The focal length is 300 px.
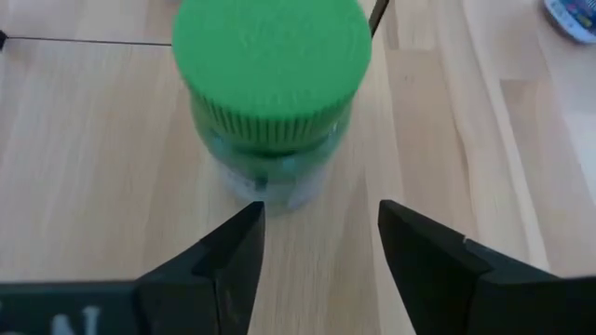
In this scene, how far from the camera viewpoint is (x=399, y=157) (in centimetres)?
21.7

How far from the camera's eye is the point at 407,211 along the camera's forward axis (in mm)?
97

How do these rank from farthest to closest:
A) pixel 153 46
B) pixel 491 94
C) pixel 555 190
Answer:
pixel 491 94 → pixel 555 190 → pixel 153 46

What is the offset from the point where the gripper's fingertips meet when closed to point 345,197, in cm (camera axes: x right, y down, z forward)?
(1.4, -0.2, 5.1)

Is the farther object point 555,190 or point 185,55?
point 555,190

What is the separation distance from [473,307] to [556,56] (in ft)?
0.987

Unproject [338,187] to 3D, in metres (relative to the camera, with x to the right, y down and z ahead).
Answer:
(0.021, 0.011, 0.161)

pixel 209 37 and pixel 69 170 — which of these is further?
pixel 69 170

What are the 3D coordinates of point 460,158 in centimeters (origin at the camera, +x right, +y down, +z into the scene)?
(11.9, -0.6, 22.1)

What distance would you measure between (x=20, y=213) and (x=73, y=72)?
3.09 inches

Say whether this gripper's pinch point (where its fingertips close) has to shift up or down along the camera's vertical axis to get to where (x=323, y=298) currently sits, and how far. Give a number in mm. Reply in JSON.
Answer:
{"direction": "down", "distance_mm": 44}

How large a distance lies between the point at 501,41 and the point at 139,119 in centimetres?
29.3

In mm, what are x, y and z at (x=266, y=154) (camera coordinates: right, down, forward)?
(-9, -4, 83)

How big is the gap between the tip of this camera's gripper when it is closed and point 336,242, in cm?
4.8

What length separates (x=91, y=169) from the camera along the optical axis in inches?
5.92

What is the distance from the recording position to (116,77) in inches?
6.57

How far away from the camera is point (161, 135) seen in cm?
16.0

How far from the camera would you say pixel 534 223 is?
0.209 meters

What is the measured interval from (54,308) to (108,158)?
13.8cm

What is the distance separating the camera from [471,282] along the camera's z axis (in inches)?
2.44

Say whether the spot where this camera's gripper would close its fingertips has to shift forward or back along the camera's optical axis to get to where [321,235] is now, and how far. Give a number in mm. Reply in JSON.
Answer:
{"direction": "forward", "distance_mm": 44}

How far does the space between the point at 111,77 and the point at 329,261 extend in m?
0.154

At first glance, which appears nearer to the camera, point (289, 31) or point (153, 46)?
point (289, 31)

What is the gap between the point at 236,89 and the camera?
0.212 ft

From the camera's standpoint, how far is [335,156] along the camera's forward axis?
0.545 feet

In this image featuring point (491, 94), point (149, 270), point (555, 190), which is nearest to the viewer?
point (149, 270)
